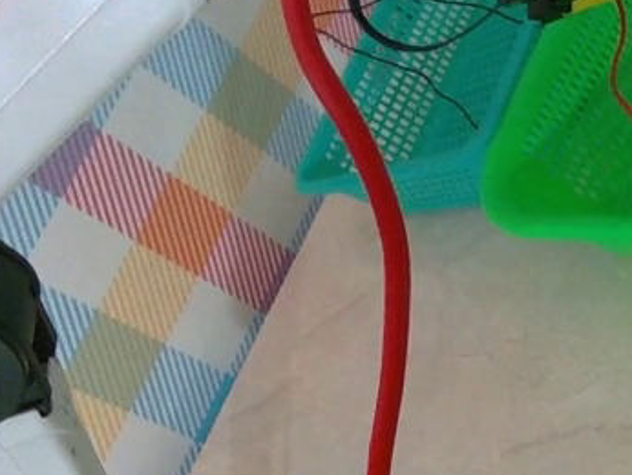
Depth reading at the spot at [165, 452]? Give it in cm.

Roughly 83 cm.

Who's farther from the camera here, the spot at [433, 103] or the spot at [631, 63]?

The spot at [433, 103].

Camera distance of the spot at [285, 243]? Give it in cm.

Roughly 92 cm.

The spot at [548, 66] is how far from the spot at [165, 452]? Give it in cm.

Roughly 61 cm.

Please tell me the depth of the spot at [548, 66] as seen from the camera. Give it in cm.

Roughly 48 cm.

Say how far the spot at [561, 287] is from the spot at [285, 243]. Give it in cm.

Roughly 47 cm.

